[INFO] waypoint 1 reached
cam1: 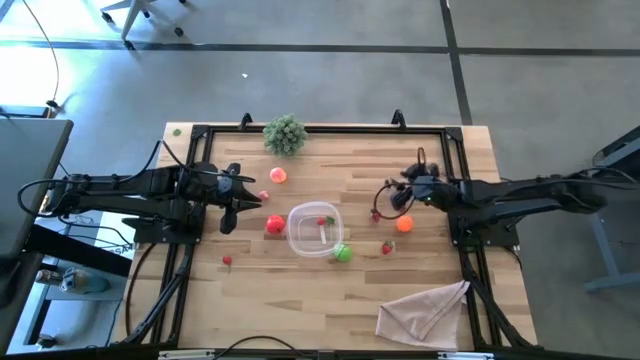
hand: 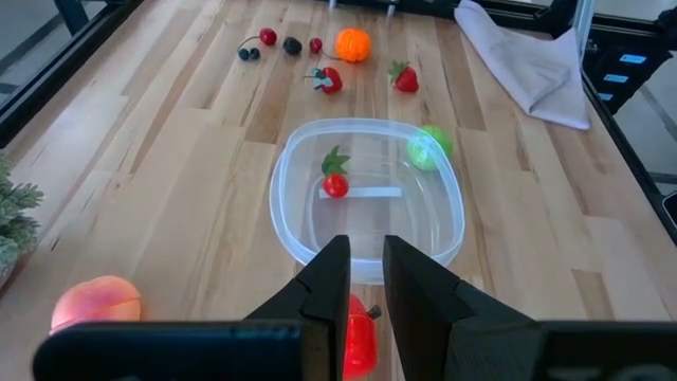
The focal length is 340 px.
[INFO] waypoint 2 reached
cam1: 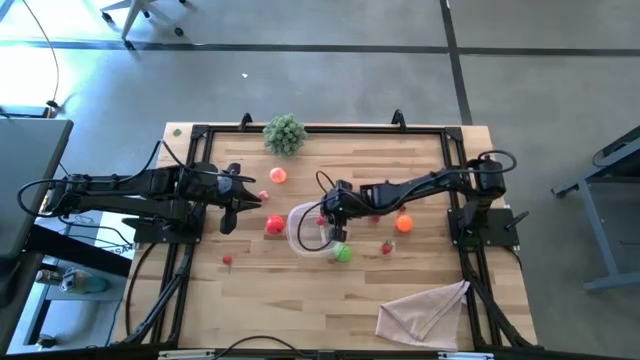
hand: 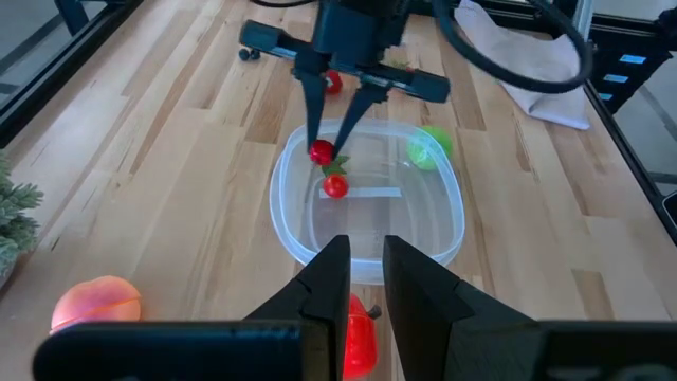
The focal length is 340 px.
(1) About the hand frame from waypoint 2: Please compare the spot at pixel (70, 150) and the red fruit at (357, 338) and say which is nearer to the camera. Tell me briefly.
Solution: The red fruit at (357, 338) is the nearer one.
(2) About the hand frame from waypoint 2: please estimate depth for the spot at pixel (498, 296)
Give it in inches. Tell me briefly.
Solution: The camera is 12.2 inches from the spot at pixel (498, 296).
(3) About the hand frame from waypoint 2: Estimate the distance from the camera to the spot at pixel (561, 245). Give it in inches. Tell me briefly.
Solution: About 13.8 inches.
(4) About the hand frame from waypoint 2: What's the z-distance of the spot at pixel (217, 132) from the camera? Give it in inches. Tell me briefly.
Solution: Roughly 15.5 inches from the viewpoint.
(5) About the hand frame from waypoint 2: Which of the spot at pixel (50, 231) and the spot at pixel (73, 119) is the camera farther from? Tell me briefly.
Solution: It's the spot at pixel (73, 119).
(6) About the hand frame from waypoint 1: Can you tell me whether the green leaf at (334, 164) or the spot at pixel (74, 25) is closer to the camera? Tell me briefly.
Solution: The green leaf at (334, 164).
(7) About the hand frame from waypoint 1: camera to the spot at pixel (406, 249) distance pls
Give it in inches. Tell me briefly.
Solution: Its depth is about 3.7 inches.
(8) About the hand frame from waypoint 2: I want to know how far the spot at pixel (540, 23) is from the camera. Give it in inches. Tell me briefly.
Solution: Approximately 24.4 inches.
